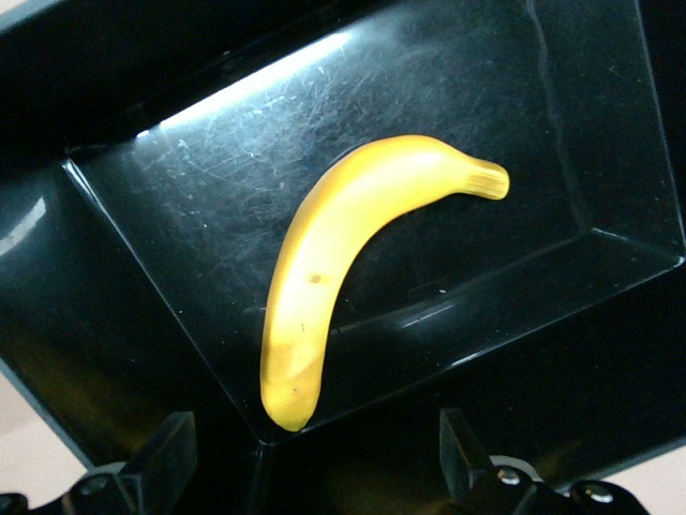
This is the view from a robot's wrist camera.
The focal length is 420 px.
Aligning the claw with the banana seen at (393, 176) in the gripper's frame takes 3 cm to the right and 10 cm up.
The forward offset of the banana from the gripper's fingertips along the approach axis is 4 cm.
